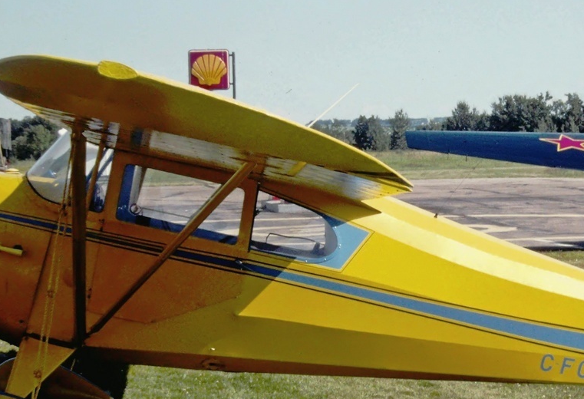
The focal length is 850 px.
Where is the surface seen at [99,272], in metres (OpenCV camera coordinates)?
(-1.35, 0.52, 6.28)

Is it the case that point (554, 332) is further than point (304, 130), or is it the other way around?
point (554, 332)

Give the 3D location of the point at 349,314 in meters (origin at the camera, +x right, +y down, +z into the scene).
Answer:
(0.42, 0.84, 6.25)

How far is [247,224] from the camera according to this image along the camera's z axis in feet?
20.7

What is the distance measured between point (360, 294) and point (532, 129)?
63.9m

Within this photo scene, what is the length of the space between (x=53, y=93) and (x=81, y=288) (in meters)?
1.76

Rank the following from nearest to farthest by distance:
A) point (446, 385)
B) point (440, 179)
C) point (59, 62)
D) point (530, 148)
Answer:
point (59, 62) → point (446, 385) → point (530, 148) → point (440, 179)

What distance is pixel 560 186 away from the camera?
38.4 metres

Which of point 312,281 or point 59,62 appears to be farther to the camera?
point 312,281

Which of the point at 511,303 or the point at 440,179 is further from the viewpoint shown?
the point at 440,179

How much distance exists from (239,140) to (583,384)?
3.33 metres

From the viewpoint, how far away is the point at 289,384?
8.51 metres

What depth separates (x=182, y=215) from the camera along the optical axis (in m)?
6.51

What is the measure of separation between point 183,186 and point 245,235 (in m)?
0.59

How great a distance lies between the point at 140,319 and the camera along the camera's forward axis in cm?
628

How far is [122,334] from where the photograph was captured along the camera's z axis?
20.6ft

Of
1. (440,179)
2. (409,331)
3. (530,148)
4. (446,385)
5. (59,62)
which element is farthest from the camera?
(440,179)

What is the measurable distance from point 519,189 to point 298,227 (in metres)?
31.9

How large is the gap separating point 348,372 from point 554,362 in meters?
1.57

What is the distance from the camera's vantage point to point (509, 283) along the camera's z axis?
20.7 feet

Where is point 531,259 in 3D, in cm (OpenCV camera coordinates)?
(191, 48, 666)

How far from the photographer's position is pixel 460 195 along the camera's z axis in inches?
1314

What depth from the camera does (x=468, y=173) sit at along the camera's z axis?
49415mm
